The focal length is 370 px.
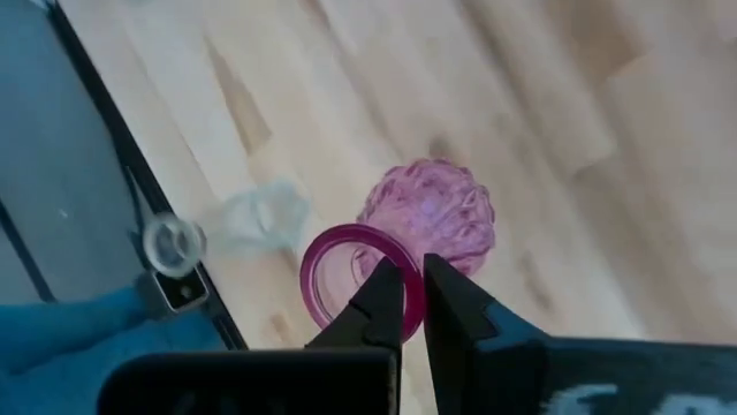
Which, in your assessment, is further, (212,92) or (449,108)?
(212,92)

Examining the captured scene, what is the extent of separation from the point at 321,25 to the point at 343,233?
0.253 m

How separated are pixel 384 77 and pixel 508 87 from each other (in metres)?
0.096

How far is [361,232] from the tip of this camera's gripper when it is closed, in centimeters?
1.9

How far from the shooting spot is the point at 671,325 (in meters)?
0.268

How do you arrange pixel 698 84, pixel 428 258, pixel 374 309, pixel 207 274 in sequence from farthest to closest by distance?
1. pixel 207 274
2. pixel 698 84
3. pixel 428 258
4. pixel 374 309

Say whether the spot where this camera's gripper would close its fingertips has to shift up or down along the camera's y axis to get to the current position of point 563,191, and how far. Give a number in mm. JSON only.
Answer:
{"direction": "up", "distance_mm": 30}

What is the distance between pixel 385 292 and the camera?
7.9 centimetres

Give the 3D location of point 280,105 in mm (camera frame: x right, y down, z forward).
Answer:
(-83, -89, 324)

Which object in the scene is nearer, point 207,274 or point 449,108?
point 449,108

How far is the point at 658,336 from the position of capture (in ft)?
0.891

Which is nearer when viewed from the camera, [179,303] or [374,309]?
[374,309]

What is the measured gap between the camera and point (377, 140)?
307mm

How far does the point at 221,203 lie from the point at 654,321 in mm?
369

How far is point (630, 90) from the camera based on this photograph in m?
0.257

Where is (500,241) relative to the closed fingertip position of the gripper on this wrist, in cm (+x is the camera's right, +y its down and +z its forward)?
(8.7, 0.8, 18.3)

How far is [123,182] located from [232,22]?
194mm

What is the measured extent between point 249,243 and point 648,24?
355 mm

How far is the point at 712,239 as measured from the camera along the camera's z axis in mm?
256

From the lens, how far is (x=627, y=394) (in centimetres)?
3.6

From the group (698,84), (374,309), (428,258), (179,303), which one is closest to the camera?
(374,309)

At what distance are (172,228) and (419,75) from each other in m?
0.206

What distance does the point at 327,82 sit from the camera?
311 millimetres

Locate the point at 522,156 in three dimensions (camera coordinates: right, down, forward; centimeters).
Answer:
(11.0, -3.9, 28.0)

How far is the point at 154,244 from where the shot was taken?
217 millimetres

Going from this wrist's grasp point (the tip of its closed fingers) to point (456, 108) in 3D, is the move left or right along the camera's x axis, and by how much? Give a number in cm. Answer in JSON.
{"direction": "right", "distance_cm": 5.2}

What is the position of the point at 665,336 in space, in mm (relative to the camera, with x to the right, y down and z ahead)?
(212, 94, 271)
